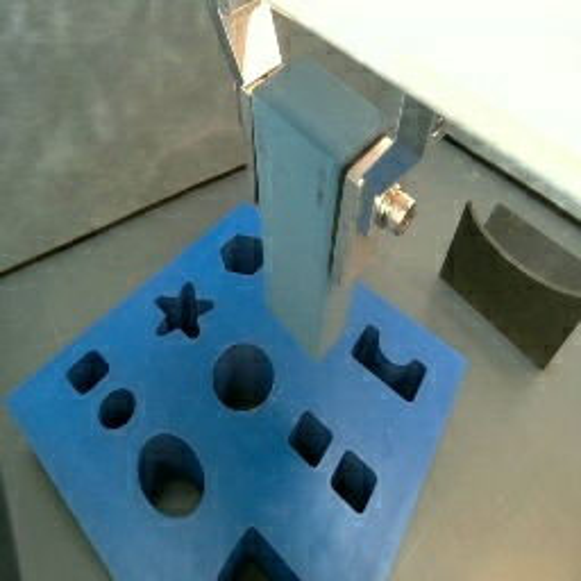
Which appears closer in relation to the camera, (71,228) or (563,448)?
(563,448)

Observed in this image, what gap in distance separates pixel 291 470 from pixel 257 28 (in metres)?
0.176

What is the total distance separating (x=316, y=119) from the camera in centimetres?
11.8

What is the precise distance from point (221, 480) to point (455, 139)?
551mm

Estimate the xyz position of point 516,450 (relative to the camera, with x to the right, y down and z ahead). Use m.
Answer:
(0.191, 0.097, 0.288)

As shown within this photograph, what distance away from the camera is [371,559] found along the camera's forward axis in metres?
0.191

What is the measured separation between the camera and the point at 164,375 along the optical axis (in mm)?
243

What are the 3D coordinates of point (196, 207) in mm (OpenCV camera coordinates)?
(-106, -78, 431)

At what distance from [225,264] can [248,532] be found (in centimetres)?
18.2

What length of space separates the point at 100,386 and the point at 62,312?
133 millimetres

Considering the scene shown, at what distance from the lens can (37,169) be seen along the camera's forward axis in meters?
0.360

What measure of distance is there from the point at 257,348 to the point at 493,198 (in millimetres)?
410

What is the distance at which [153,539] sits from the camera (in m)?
0.188

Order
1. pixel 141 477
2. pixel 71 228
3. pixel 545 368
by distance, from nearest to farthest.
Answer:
pixel 141 477 < pixel 545 368 < pixel 71 228

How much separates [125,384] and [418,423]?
0.647 ft

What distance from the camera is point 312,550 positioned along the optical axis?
0.191m

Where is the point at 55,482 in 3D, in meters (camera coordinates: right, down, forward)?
(-0.130, 0.081, 0.200)

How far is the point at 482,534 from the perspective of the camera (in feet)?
0.822

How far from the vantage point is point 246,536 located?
198 millimetres

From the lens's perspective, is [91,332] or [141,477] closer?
[141,477]

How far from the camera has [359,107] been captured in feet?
0.396

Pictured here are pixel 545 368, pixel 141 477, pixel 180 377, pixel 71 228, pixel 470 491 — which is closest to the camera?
pixel 141 477
